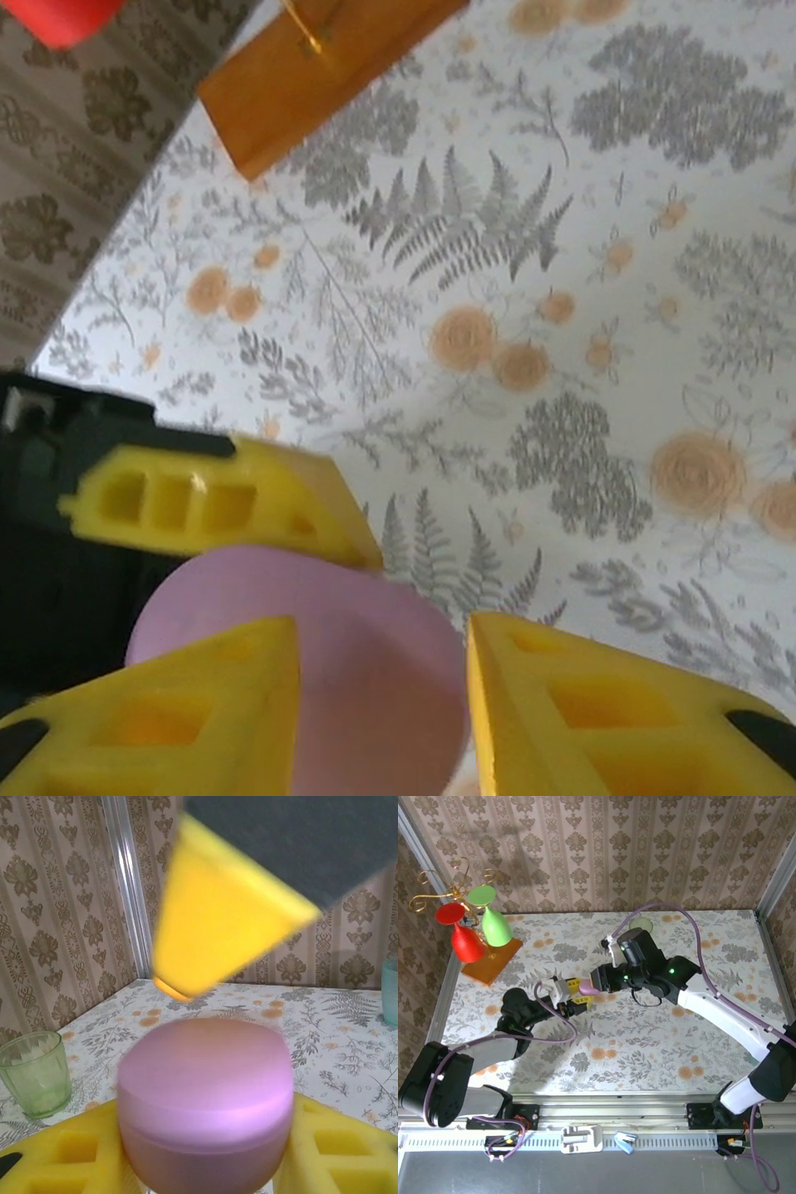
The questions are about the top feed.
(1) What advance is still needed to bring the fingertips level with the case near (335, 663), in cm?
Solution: approximately 0.8 cm
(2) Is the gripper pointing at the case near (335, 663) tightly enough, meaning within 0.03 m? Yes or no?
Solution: yes
